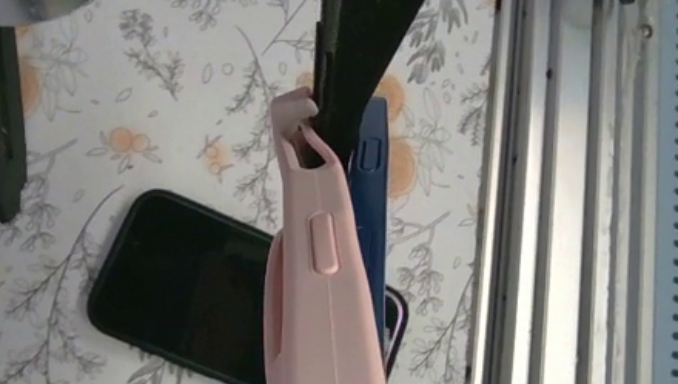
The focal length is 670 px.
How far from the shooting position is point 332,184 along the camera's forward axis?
0.364ft

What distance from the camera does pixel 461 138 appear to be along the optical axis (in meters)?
0.392

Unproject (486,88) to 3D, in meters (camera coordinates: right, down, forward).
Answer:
(0.087, -0.061, 0.404)

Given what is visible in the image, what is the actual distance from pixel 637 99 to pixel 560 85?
5.4 cm

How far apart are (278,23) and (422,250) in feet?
0.493

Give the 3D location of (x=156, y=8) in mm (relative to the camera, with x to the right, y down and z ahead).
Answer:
(-99, -99, 360)

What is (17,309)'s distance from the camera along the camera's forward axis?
0.308 meters

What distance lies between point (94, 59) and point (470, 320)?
244mm

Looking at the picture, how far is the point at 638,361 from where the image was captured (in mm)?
384

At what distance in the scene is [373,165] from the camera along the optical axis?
0.139 metres

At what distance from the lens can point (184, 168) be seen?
34.4 cm

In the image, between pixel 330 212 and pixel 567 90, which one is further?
pixel 567 90

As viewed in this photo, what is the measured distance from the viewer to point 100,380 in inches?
12.23

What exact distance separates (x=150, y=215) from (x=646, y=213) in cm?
29.1

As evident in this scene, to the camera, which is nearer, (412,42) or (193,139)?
(193,139)

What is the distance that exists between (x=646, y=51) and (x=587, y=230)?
0.128 metres

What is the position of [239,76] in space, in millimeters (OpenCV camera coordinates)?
(-54, -63, 364)

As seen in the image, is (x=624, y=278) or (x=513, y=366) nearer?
(x=513, y=366)

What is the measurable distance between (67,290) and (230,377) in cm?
8.9

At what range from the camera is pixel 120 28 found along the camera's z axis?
35.2 centimetres

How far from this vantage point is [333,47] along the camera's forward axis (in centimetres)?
12.7

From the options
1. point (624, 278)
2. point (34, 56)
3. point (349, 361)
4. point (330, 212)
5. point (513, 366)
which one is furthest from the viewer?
point (624, 278)

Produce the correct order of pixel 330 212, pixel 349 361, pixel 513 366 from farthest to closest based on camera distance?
pixel 513 366 → pixel 330 212 → pixel 349 361
